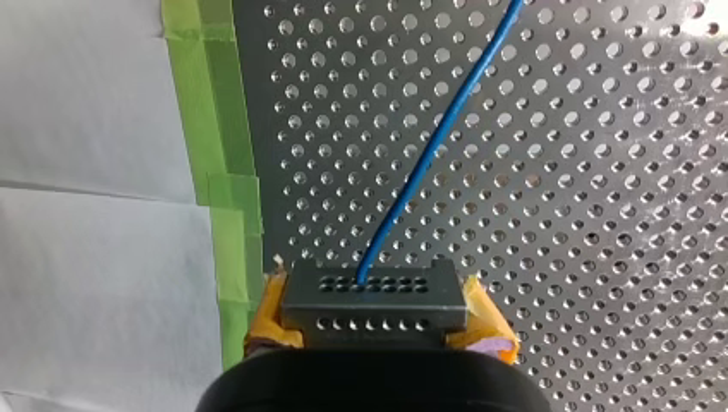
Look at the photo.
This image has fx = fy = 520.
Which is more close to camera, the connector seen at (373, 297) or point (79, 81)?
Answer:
That would be the connector seen at (373, 297).
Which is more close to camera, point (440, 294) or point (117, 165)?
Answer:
That would be point (440, 294).
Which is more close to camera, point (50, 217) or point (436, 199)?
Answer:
That would be point (436, 199).
